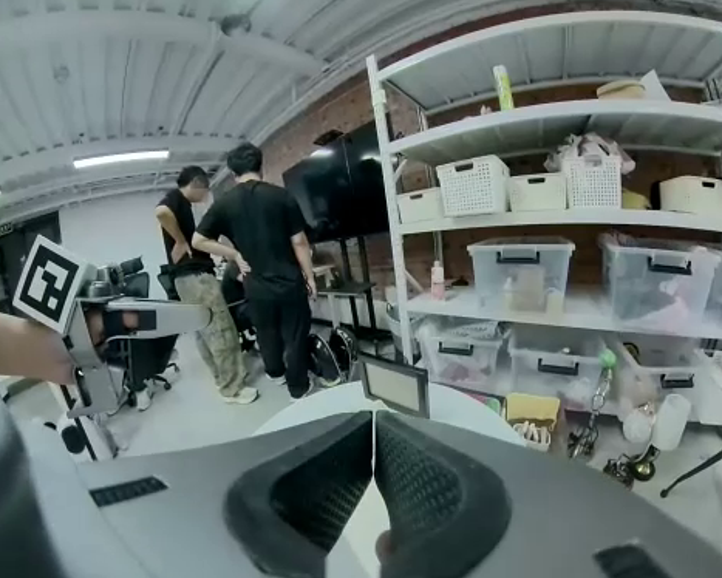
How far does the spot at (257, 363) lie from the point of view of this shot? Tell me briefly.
208.9cm from the camera.
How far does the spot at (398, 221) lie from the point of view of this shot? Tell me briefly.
119.7cm from the camera.
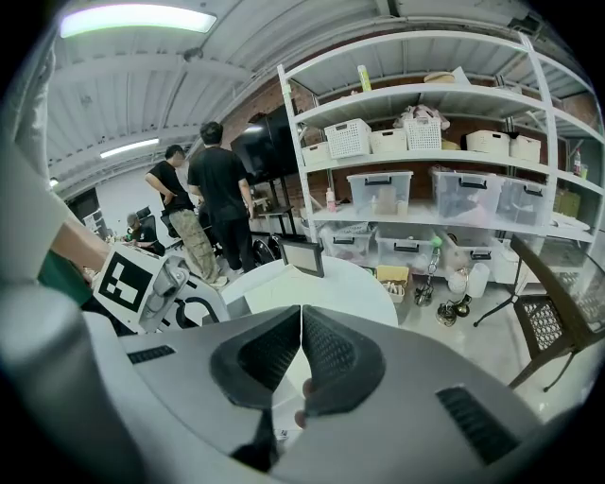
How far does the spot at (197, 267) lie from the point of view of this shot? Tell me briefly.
162.0cm from the camera.
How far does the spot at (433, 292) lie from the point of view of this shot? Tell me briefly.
86.6cm from the camera.
